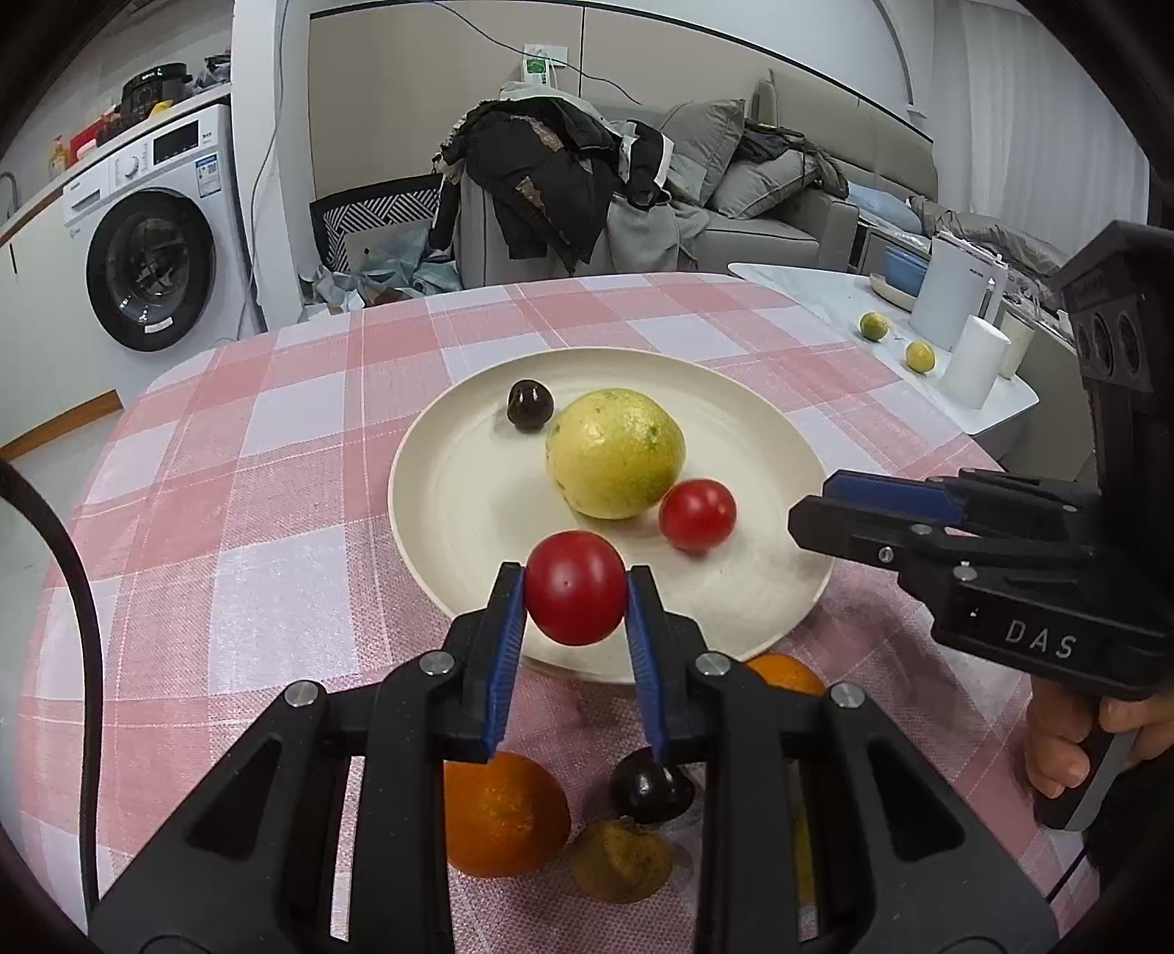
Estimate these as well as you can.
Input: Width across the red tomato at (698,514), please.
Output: 3.1 cm
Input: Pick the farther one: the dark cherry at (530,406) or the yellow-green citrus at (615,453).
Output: The dark cherry
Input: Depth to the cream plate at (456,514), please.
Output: 19.2 cm
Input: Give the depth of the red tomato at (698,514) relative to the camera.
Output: 16.6 cm
